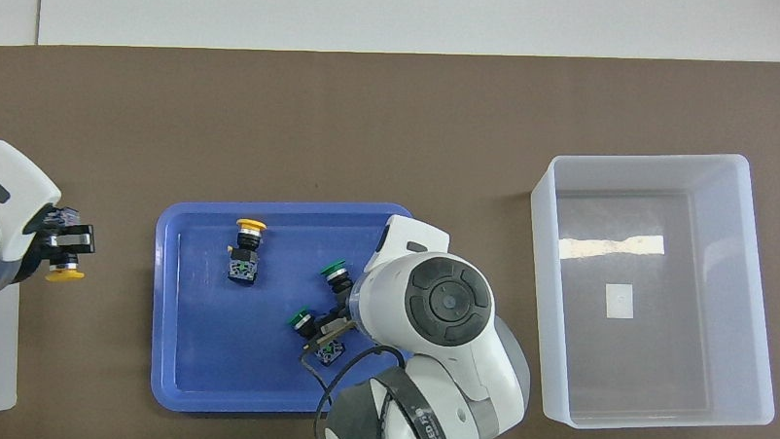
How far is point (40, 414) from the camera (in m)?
0.85
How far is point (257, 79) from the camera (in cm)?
92.7
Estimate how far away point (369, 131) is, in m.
0.92
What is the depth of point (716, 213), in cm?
87.8
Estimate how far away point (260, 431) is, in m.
0.86
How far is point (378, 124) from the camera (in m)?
0.92
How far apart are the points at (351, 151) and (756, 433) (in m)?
0.64
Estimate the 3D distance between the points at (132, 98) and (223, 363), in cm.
39.0
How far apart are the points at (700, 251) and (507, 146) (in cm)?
29.1
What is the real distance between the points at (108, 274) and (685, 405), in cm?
77.2
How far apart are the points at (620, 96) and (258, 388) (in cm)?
64.0
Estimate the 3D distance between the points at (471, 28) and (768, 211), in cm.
47.1
